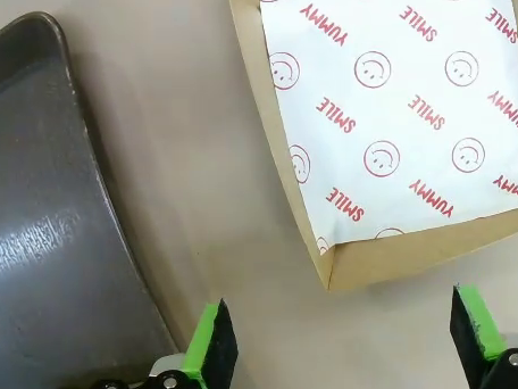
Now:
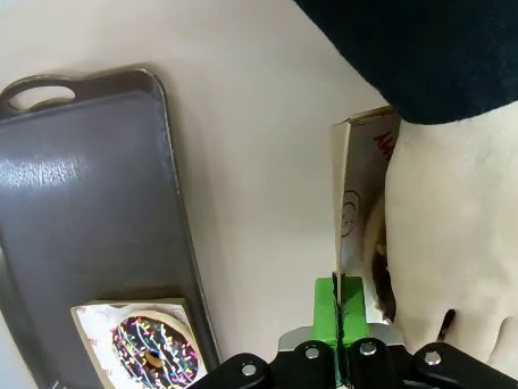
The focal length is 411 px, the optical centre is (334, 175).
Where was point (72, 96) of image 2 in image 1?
out of view
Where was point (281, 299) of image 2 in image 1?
[324, 354]
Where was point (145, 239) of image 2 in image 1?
[91, 295]
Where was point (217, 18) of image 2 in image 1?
out of view
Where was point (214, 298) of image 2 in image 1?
hidden
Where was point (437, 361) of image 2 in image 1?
on the gripper
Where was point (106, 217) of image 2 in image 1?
[33, 270]
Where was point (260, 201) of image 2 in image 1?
[255, 196]
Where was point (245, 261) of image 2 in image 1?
[252, 303]
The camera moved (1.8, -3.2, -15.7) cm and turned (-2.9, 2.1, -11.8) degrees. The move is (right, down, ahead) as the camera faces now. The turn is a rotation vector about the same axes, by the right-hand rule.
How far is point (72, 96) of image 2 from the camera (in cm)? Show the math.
Match in image 1: out of view, so can't triangulate
Depth ≈ 32.8 cm
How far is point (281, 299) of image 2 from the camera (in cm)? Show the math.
Match in image 1: (324, 354)
Lens distortion: too large to triangulate
Depth ≈ 38.3 cm
